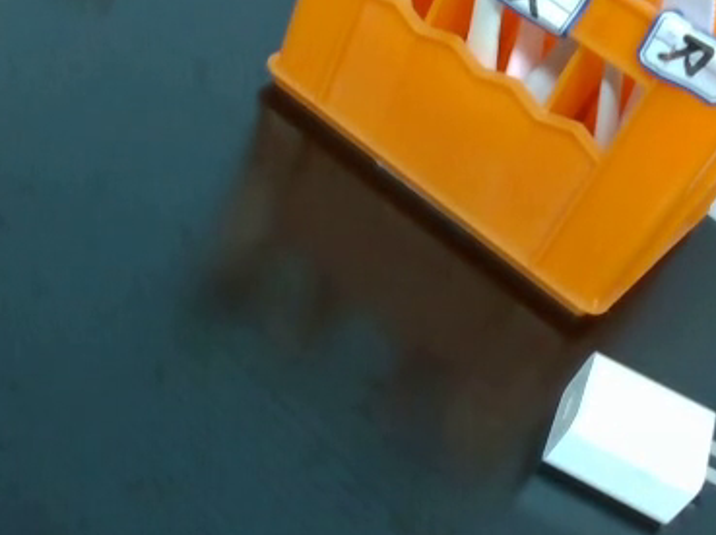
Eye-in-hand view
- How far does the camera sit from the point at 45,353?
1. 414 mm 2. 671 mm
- 1.
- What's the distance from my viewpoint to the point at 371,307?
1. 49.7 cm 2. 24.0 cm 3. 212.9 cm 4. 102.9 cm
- 1.
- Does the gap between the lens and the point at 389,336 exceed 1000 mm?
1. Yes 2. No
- 2.
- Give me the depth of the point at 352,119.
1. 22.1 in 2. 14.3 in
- 1.
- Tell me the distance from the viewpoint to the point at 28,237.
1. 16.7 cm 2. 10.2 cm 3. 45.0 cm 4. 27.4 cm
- 3.
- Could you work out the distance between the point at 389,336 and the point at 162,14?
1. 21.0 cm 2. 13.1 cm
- 1.
